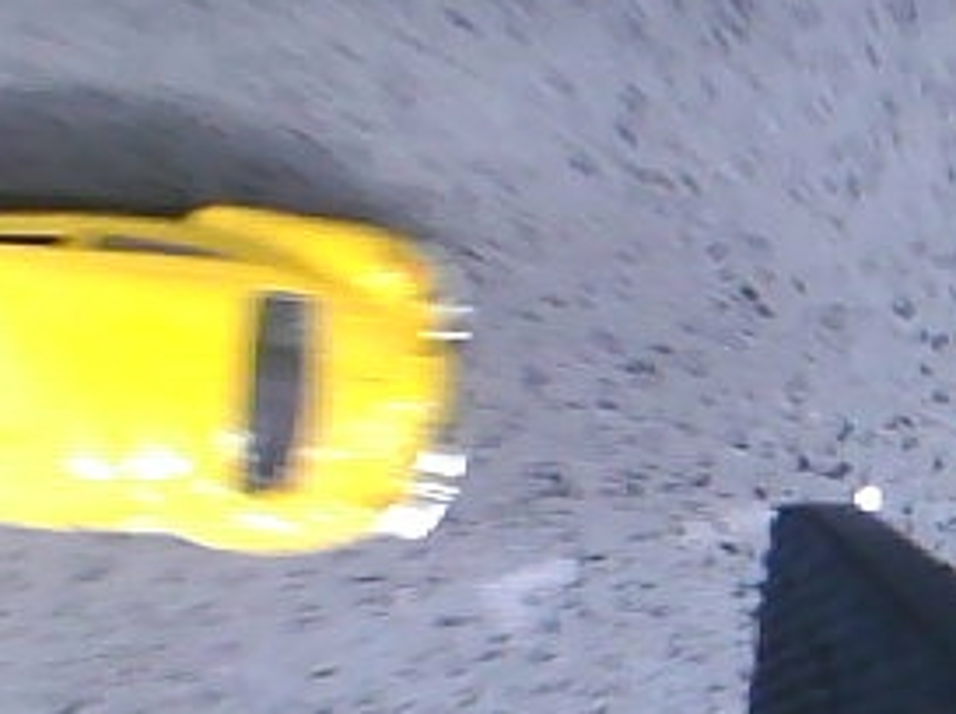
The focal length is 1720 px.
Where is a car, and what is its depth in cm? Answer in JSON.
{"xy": [225, 379], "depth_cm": 21.6}
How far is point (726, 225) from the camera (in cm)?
24.8
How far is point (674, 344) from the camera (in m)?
0.249
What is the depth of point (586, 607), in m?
0.250
